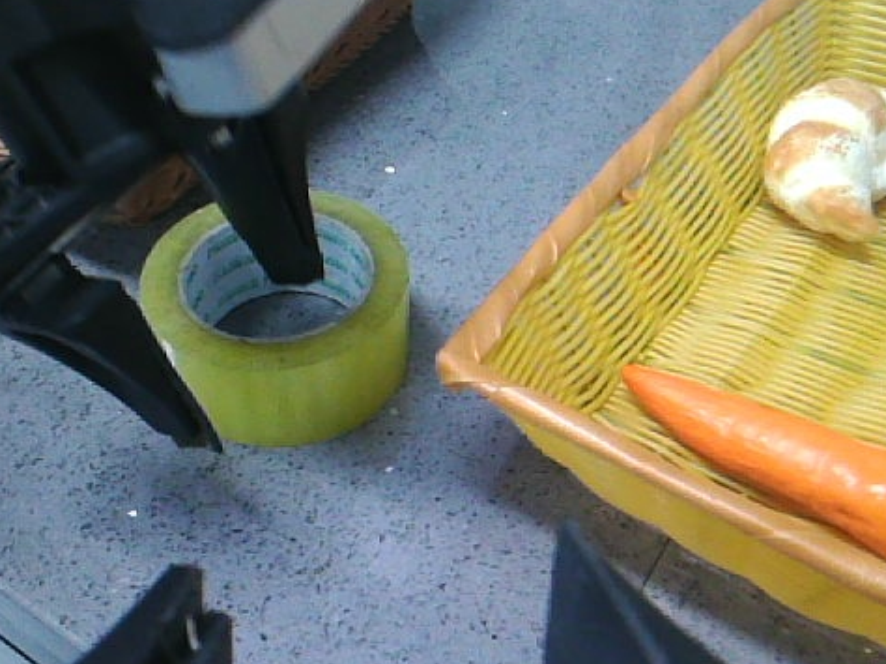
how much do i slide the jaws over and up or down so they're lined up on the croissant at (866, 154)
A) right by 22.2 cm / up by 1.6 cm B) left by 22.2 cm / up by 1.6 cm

A)

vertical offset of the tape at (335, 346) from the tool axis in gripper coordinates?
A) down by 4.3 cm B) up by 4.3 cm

A)

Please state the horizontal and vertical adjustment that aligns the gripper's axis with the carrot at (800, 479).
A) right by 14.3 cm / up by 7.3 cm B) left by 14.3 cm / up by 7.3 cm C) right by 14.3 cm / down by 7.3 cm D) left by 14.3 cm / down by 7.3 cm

C)

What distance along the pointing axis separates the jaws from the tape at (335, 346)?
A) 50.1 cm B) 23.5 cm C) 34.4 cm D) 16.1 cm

B)

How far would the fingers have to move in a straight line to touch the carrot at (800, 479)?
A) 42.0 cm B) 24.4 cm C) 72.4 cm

B)

